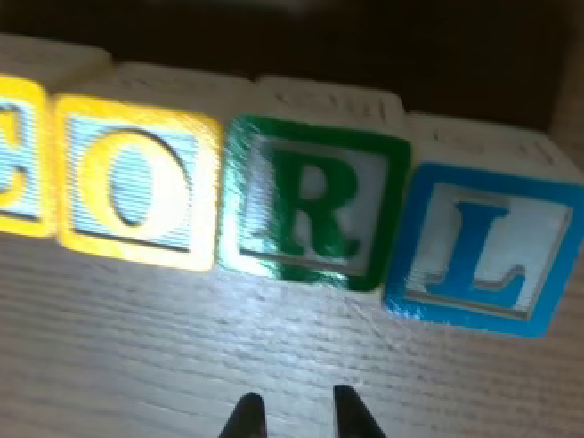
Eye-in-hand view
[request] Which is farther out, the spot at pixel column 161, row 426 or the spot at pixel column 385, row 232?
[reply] The spot at pixel column 161, row 426.
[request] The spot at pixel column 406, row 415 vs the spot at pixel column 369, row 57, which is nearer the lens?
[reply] The spot at pixel column 369, row 57.
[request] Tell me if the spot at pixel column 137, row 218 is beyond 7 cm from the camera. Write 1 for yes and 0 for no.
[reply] 1
